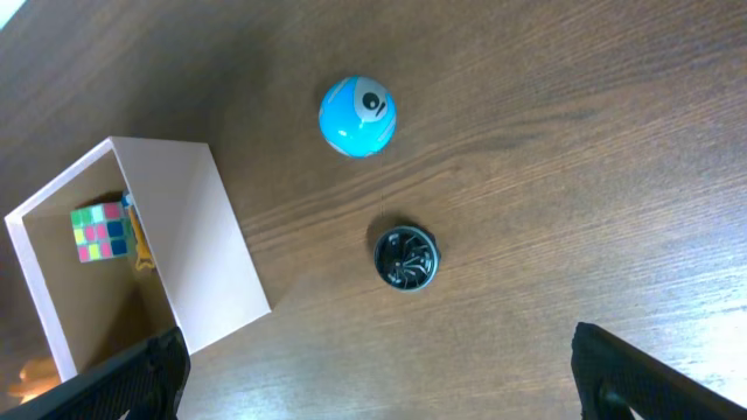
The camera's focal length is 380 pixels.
To line the gripper up with the blue ball at column 358, row 110 in its own frame, it must move 23 mm up.
The forward offset of the blue ball at column 358, row 110 from the gripper's fingertips along the tool axis is 202 mm.
To reach the box at column 107, row 305, the hand has to go left.
The sideways correction needed to align the end effector with the blue ball at column 358, row 110 is 9 mm to the left.
